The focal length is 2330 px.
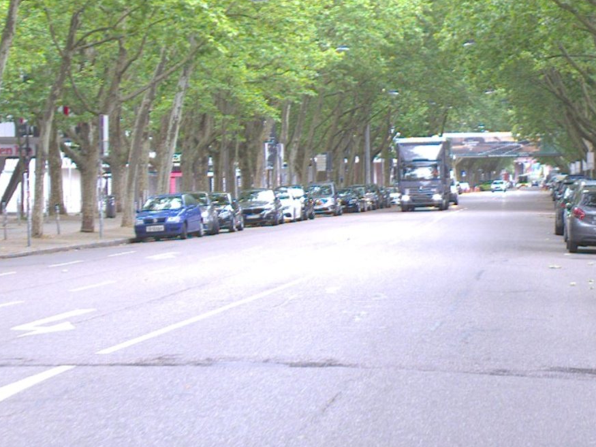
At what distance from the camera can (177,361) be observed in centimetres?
1868

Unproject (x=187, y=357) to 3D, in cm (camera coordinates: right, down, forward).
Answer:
(-91, 110, 1935)

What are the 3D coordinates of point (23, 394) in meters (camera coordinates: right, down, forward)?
(-1.87, 1.15, 15.91)

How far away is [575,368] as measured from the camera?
18.9m

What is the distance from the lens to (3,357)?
19.7 meters

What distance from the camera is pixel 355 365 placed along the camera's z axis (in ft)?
60.2

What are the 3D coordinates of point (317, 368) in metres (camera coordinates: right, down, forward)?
(0.15, 1.12, 18.09)

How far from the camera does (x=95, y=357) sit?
19338 millimetres

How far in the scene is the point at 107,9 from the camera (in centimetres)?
6533

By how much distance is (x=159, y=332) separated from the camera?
22654 millimetres

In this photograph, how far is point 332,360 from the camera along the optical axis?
735 inches

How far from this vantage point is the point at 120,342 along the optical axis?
21388mm
